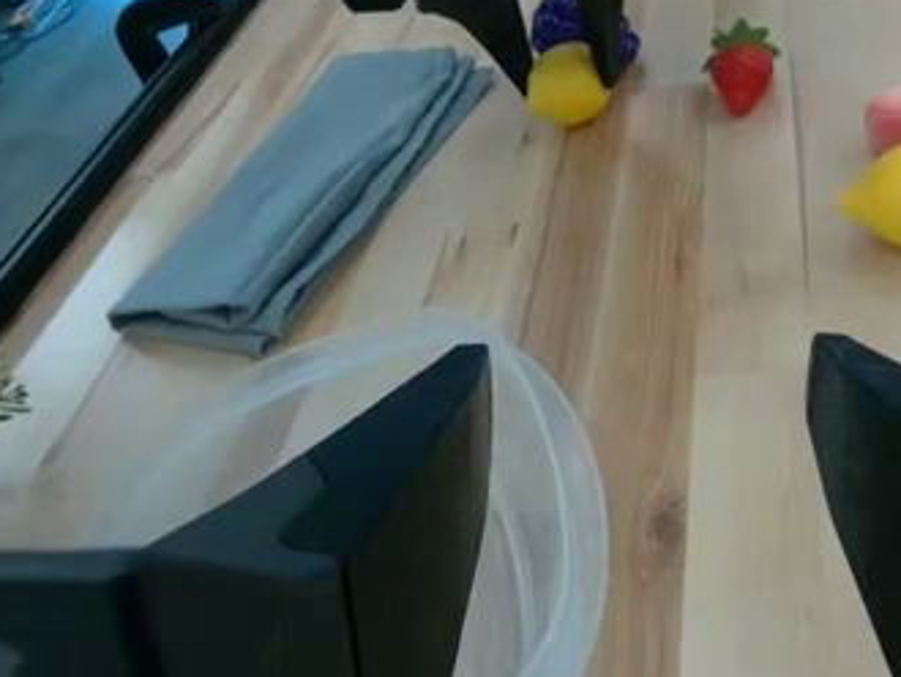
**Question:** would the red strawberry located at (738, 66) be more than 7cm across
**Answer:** Nope

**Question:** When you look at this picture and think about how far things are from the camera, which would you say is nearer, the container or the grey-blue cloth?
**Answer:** The container

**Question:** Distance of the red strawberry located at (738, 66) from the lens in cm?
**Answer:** 45.0cm

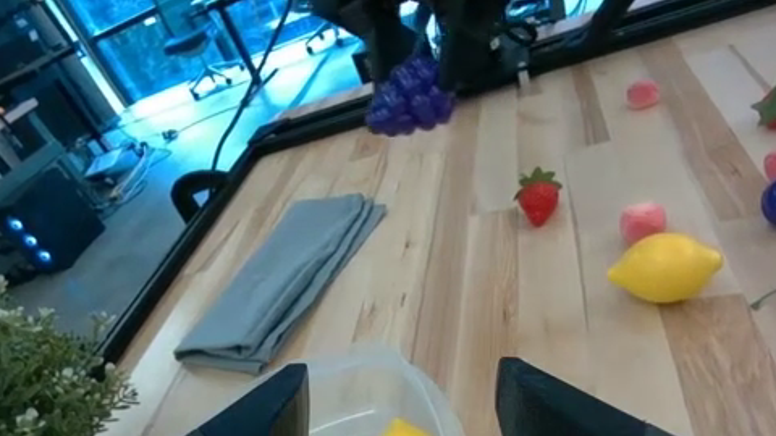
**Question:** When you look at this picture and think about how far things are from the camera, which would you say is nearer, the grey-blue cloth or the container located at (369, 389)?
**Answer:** The container

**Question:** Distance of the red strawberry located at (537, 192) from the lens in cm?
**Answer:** 43.7cm

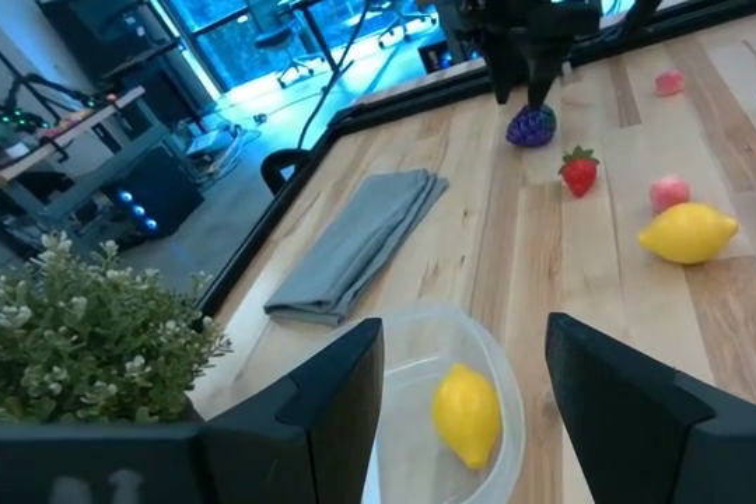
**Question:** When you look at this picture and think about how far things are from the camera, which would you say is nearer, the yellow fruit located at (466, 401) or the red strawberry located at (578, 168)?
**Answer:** The yellow fruit

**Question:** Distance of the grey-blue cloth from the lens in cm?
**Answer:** 44.6cm

